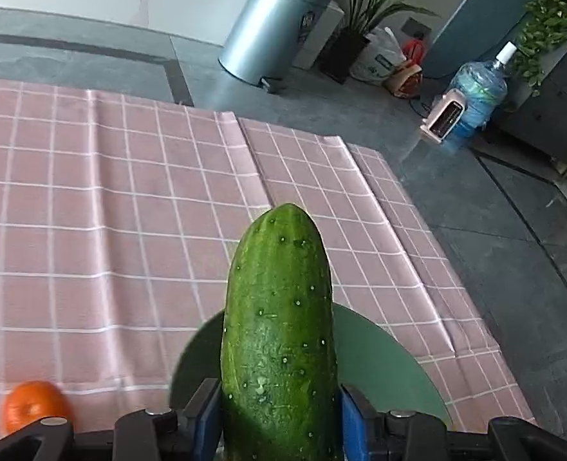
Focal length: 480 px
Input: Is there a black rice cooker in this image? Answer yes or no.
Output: no
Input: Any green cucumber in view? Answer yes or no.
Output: yes
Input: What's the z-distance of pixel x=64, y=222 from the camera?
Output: 0.349 m
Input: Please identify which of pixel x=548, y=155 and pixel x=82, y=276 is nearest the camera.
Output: pixel x=82, y=276
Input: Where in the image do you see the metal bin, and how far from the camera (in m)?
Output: x=273, y=22, 1.463 m
